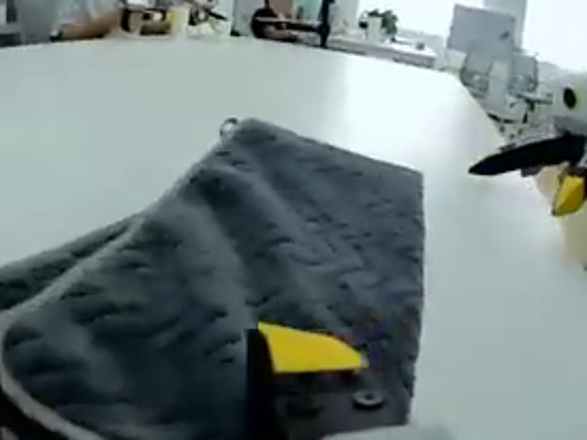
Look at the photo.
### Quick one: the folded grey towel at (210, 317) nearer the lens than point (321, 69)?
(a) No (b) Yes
(b)

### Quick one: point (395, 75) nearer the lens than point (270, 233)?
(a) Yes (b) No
(b)

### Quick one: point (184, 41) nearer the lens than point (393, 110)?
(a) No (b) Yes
(a)

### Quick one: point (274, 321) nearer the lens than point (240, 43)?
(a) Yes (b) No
(a)

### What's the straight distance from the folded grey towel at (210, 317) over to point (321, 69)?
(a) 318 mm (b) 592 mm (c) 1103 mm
(c)

